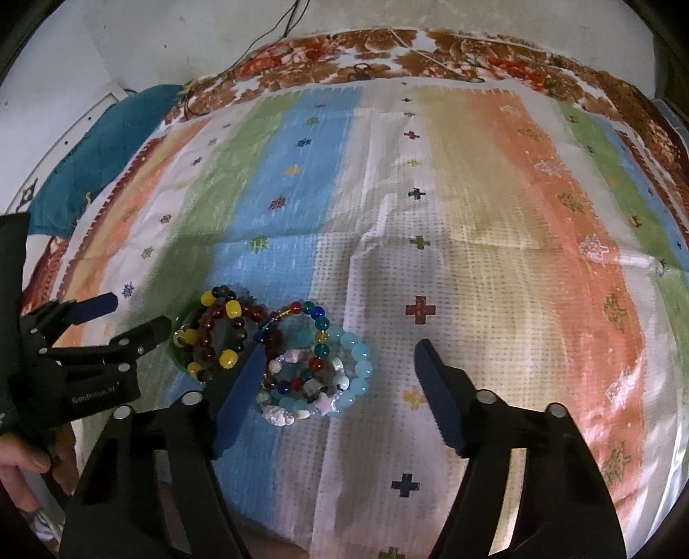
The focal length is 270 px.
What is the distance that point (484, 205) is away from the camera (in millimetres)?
208

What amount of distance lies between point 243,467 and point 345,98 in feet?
1.645

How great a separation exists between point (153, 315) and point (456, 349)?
27.6cm

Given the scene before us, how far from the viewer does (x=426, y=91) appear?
13.89 inches

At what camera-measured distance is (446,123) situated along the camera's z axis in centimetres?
29.0

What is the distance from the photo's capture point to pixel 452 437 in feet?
0.228

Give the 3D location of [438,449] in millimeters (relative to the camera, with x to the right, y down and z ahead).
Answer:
(56, 100, 127)

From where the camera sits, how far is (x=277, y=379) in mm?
164

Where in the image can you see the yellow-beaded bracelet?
[228, 327]

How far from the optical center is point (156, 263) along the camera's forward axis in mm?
258

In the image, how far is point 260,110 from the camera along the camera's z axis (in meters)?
0.409

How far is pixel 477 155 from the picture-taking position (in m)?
0.248

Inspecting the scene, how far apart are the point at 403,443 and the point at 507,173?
0.270 metres

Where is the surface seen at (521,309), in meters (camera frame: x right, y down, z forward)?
(0.127, 0.020, 0.158)

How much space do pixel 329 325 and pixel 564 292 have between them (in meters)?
0.187

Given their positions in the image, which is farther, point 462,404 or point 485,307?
point 485,307

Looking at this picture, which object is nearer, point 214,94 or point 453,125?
point 453,125

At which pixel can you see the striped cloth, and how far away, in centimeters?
[495,241], 18.8 centimeters

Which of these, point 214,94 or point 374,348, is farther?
point 214,94
